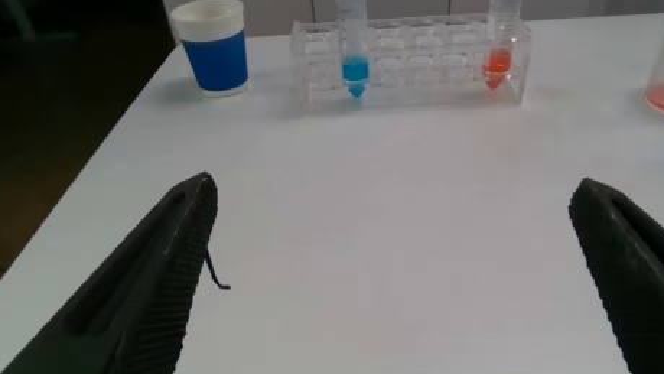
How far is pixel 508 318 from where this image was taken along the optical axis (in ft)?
0.934

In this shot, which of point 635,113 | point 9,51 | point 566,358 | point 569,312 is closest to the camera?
point 566,358

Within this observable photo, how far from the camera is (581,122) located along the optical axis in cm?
45.1

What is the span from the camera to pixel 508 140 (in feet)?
1.429

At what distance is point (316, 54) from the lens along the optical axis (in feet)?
1.559

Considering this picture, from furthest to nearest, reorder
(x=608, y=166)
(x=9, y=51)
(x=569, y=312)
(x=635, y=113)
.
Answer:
(x=9, y=51)
(x=635, y=113)
(x=608, y=166)
(x=569, y=312)

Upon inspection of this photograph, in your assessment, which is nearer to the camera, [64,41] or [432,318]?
[432,318]

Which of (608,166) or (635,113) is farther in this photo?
(635,113)

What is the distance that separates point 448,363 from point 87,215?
31.5 cm

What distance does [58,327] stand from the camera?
0.241 feet

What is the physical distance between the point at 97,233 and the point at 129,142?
0.136 meters

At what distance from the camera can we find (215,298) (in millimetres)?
318

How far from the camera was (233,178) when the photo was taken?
0.424 m

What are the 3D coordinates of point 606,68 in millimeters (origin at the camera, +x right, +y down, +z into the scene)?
(321, -138, 536)

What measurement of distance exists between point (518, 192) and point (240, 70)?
33.4 cm

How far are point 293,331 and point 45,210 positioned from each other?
1.714m

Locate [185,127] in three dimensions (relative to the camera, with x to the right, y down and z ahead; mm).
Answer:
(-154, -62, 502)

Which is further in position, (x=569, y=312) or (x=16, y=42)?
(x=16, y=42)

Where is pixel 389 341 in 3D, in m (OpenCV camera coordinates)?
(0.035, 0.095, 0.280)

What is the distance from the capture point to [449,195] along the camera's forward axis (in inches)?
15.01

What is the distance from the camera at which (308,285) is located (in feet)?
1.050

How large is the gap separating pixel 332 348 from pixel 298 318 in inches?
1.28

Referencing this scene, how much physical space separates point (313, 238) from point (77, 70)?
2.747 m
